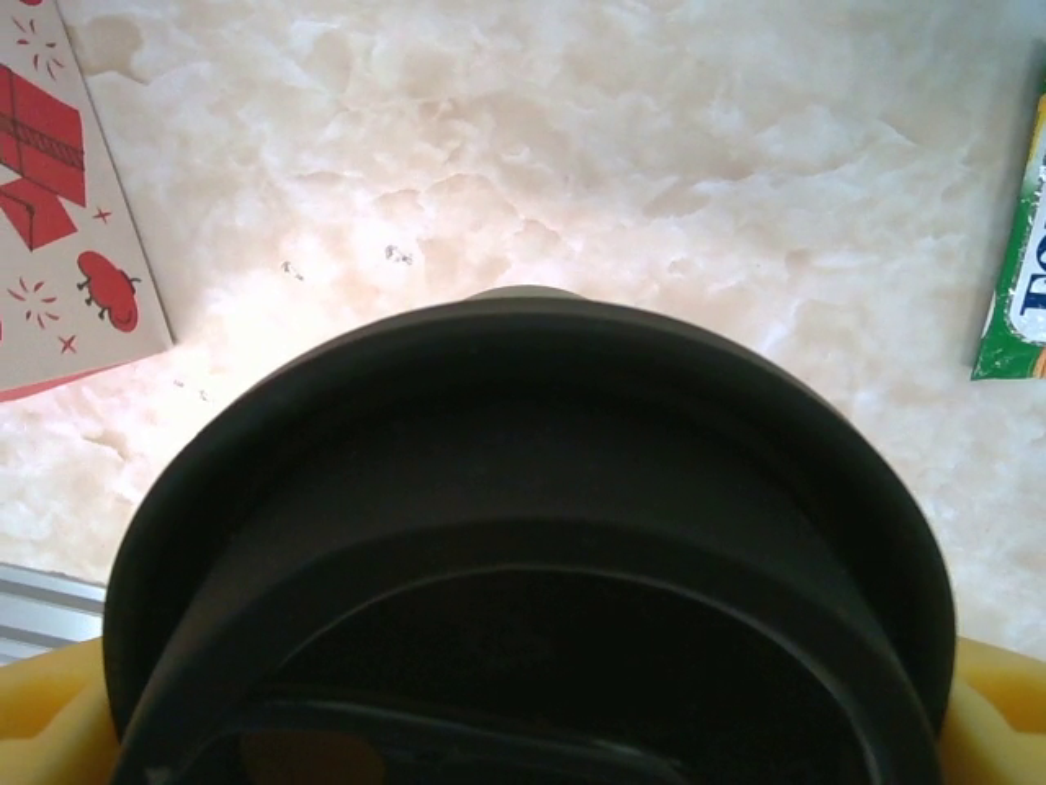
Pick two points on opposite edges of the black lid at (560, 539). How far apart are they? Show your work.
True size ≈ 8.4 cm
Edges: (123, 539), (935, 539)
Size in the image = 935 - 123 = 812 px
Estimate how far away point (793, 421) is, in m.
0.064
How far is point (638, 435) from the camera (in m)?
0.062
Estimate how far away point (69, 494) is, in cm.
34.5
